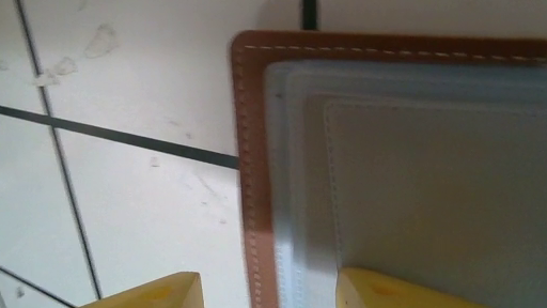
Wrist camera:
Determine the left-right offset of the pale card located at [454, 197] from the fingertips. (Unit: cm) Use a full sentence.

The left/right displacement of the pale card located at [454, 197] relative to the tool tip is 3.3 centimeters right.

